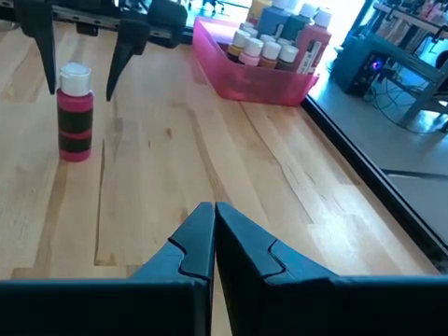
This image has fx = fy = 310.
**Question:** Measure the width of the cap from the image. Use inches. Roughly is fine. Spell it out.
**Answer:** One inch.

